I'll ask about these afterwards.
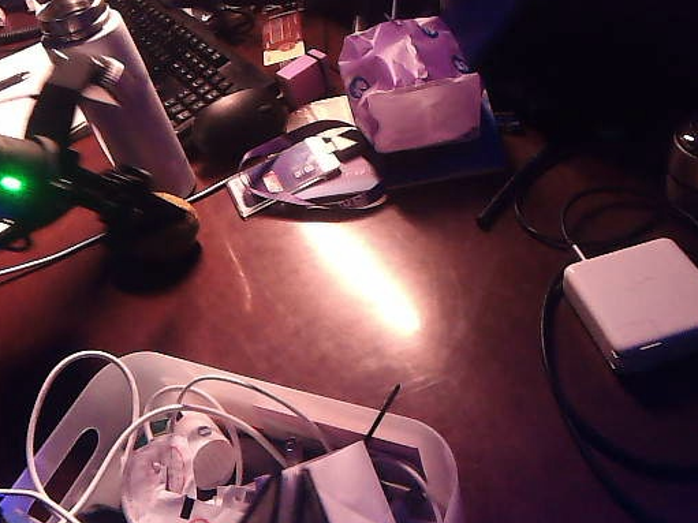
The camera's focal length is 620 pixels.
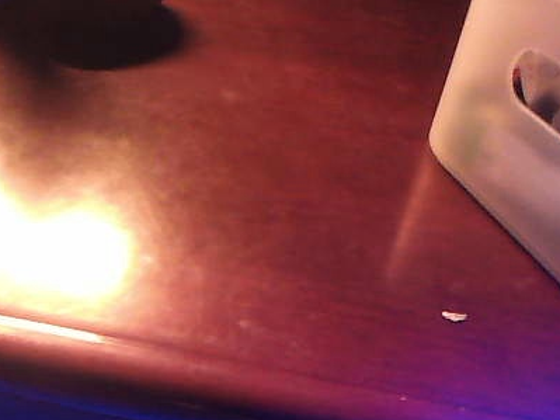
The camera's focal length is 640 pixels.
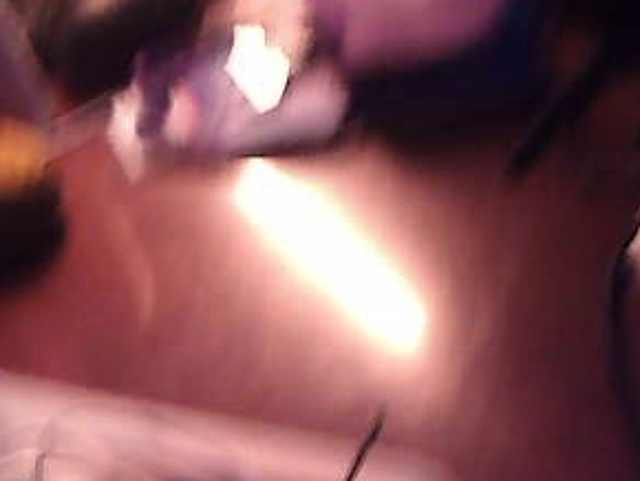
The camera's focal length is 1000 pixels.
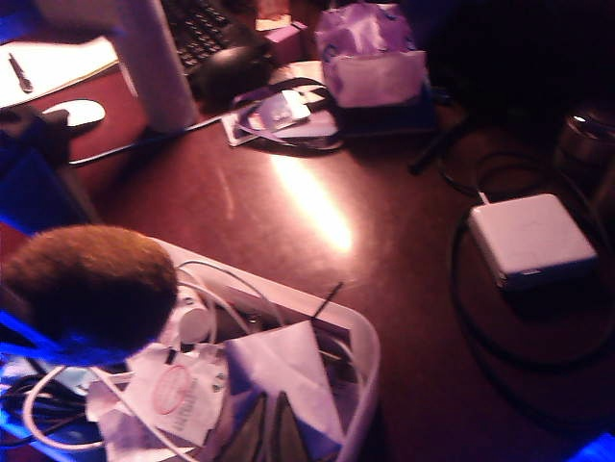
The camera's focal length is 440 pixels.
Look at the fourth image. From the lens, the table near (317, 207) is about 46.6 cm away.
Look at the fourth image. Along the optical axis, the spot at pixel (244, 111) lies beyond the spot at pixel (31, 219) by 35.7 cm.
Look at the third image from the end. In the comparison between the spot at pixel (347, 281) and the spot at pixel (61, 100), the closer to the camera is the spot at pixel (347, 281).
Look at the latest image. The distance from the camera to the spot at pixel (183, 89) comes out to 54.1 cm.
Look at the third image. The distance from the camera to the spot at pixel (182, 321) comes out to 51.3 cm.
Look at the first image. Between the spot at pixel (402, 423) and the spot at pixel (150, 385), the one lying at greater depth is the spot at pixel (150, 385).
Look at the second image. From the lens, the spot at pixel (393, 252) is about 23.6 cm away.
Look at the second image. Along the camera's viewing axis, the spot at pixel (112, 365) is 19.0 cm out.
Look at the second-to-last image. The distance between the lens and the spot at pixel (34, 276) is 55.6 cm.
